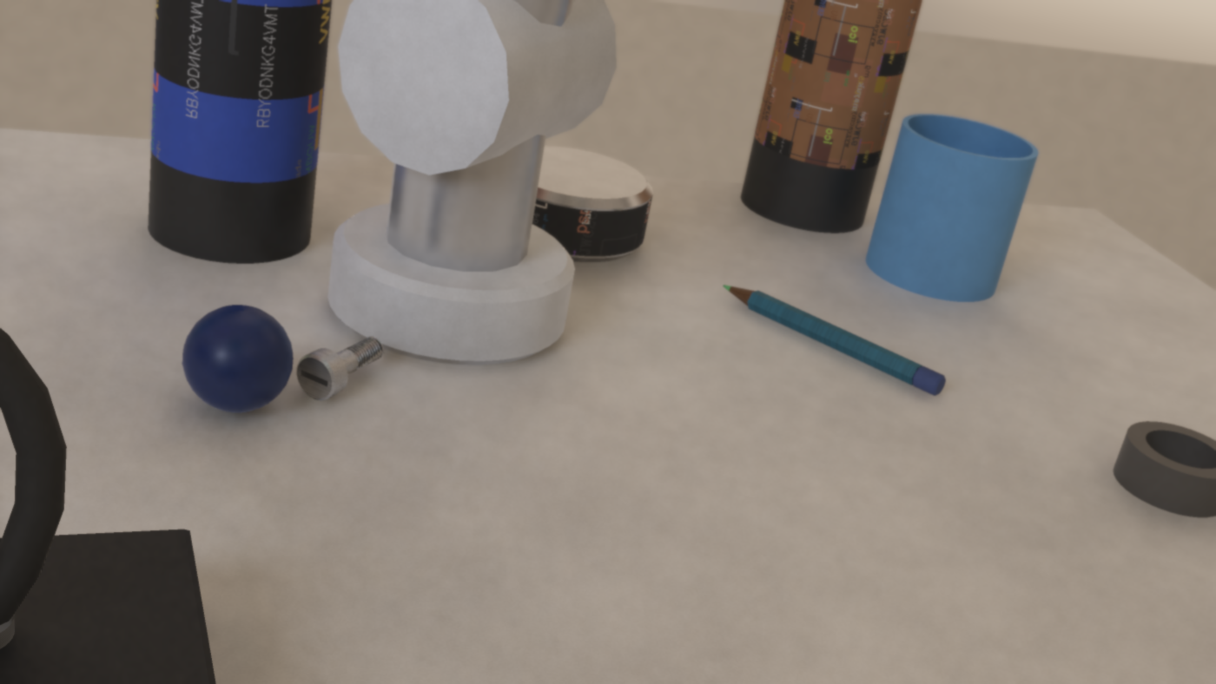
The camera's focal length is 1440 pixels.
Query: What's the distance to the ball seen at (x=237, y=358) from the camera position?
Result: The ball seen at (x=237, y=358) appears at a camera distance of 51.8 cm.
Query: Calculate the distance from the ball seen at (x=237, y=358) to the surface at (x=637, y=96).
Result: The vector from the ball seen at (x=237, y=358) to the surface at (x=637, y=96) has a length of 356.7 cm.
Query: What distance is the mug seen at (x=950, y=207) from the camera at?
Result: Along the camera's viewing axis, the mug seen at (x=950, y=207) is 75.4 cm out.
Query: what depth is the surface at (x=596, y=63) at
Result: Along the camera's viewing axis, the surface at (x=596, y=63) is 60.7 cm out.
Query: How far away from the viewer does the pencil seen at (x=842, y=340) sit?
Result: Seen from the camera, the pencil seen at (x=842, y=340) lies at a depth of 68.4 cm.
